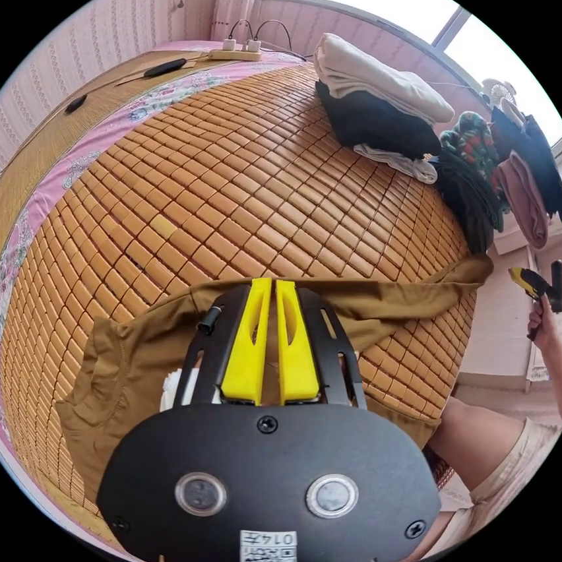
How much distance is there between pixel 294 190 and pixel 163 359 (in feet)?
0.994

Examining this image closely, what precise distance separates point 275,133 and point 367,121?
193 mm

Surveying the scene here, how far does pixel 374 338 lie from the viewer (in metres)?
0.246

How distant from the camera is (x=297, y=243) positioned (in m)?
0.257

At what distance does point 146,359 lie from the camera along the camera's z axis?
0.182 meters

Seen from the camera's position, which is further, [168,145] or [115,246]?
[168,145]

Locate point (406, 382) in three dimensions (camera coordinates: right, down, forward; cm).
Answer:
(21.4, 17.3, 24.6)

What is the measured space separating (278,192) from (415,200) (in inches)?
12.79

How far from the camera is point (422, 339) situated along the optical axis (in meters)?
0.268

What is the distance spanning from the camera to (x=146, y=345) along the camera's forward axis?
185mm

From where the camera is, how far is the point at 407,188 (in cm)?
34.0

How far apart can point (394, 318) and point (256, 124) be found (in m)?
0.438

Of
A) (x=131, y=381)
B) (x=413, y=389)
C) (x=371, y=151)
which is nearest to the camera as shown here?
(x=131, y=381)

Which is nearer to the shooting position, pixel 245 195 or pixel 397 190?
pixel 245 195

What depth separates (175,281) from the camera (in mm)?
211

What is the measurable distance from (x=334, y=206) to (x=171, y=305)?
10.96 inches

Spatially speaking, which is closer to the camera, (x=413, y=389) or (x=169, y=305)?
(x=169, y=305)

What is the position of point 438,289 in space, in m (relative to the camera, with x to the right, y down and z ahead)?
(0.316, 0.018, 0.292)

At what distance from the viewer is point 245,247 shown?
239mm

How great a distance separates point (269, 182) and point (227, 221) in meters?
0.097

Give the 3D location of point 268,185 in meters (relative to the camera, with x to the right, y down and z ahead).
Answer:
(-0.019, -0.150, 0.268)

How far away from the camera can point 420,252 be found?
0.304 m

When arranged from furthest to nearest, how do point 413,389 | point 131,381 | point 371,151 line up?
point 371,151 → point 413,389 → point 131,381
